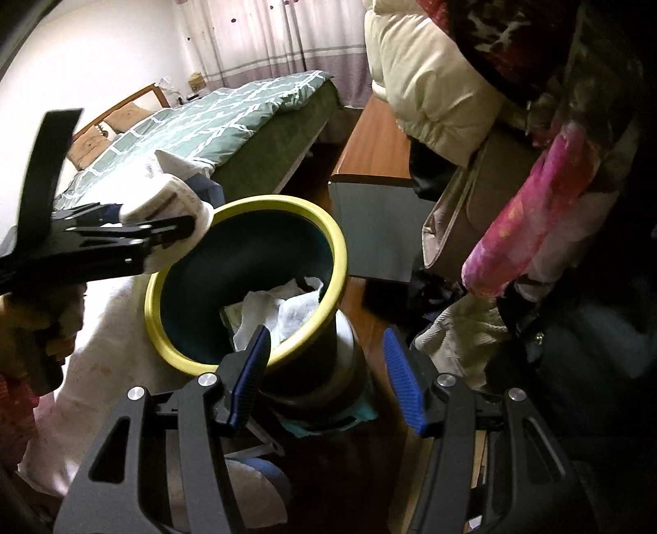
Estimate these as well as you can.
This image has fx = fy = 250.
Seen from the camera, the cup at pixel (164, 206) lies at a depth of 6in.
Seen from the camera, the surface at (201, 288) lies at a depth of 13in.
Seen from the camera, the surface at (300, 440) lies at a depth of 26in.
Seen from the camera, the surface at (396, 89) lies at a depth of 7in.
